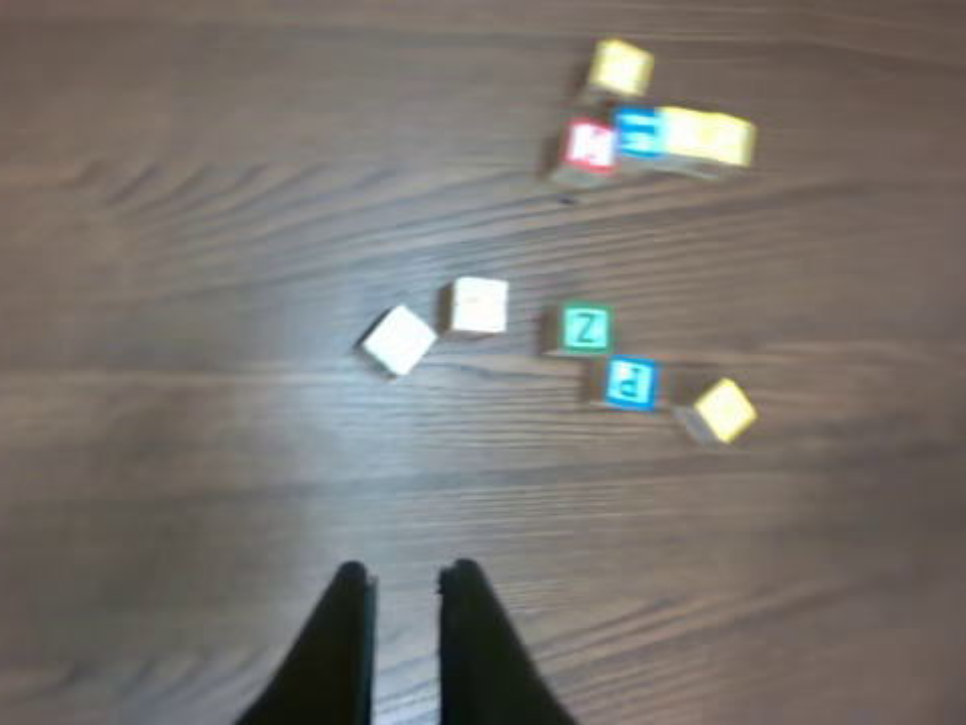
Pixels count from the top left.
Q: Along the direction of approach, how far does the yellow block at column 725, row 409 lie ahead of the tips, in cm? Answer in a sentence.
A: The approach-axis offset between the TCP and the yellow block at column 725, row 409 is 28.1 cm.
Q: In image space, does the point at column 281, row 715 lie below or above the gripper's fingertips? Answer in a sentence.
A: The point at column 281, row 715 appears below the gripper's fingertips in the camera image.
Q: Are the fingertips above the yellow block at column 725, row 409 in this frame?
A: No.
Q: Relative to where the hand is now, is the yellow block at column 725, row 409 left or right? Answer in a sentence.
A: To reach the yellow block at column 725, row 409, the hand has to go right.
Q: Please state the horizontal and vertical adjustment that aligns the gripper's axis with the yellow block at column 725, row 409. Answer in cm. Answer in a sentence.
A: To line the gripper up with the yellow block at column 725, row 409 in its own frame, it should move 20.4 cm right and 13.2 cm down.
